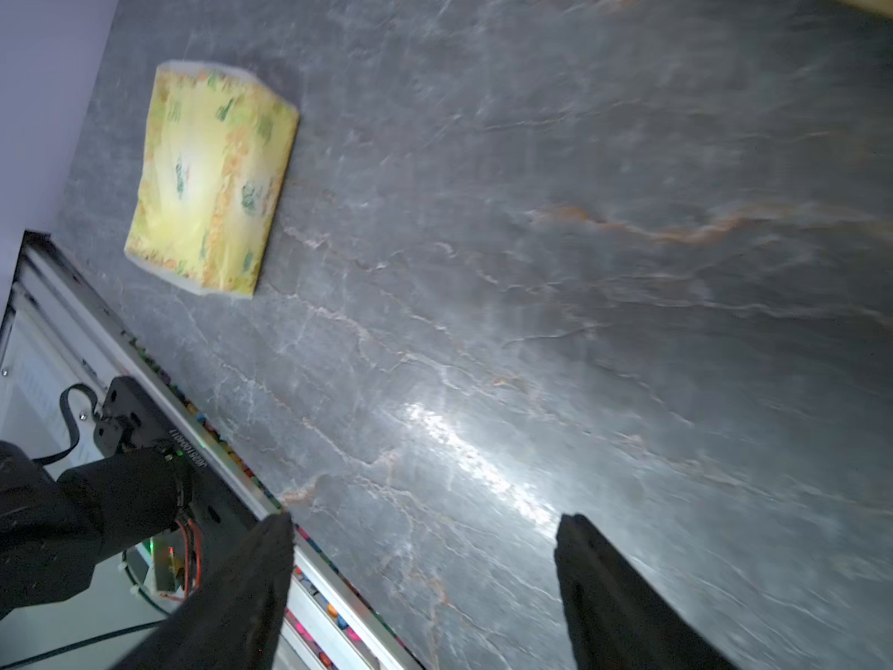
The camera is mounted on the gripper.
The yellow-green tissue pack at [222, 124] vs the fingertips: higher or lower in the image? higher
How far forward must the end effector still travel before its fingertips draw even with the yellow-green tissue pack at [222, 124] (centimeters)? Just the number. 18.5
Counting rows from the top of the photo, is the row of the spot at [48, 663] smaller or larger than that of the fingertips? larger
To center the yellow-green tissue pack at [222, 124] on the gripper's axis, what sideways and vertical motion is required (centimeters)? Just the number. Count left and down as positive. +12.2, -8.9
